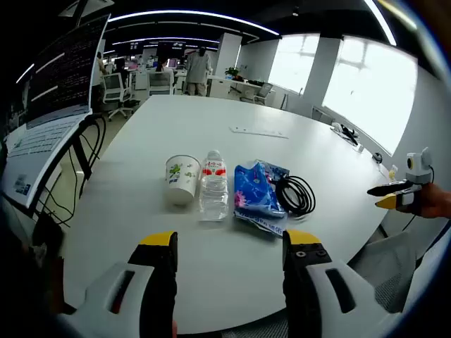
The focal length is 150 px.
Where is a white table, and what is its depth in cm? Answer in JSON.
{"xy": [212, 119], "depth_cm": 65.4}
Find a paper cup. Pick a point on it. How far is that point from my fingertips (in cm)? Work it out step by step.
Where the fingertips would meet: pixel (227, 224), depth ≈ 12.4 cm
Paper cup: pixel (182, 180), depth ≈ 24.2 cm
Ahead = object depth - fingertip depth = 24.2 - 12.4 = 11.8 cm
Right of the fingertips ≈ -7.8 cm
Down from the fingertips ≈ -2.8 cm
Distance = sqrt(ahead^2 + right^2 + down^2) = sqrt(11.8^2 + (-7.8)^2 + (-2.8)^2) = 14.4 cm
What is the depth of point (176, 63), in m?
2.379
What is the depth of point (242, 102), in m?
1.094
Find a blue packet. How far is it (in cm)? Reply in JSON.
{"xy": [256, 198], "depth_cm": 27.8}
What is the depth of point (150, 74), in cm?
190.4
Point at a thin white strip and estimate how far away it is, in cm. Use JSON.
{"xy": [258, 132], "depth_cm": 64.5}
